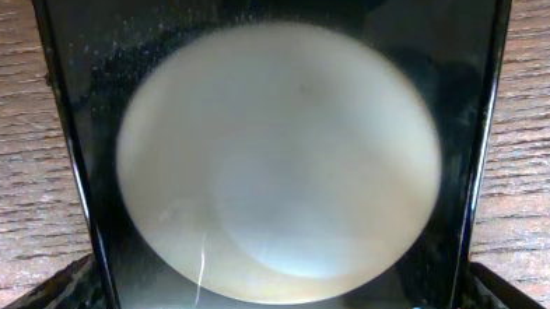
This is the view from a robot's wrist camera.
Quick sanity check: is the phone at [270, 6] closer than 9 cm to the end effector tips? Yes
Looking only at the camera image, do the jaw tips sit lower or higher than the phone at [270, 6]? Lower
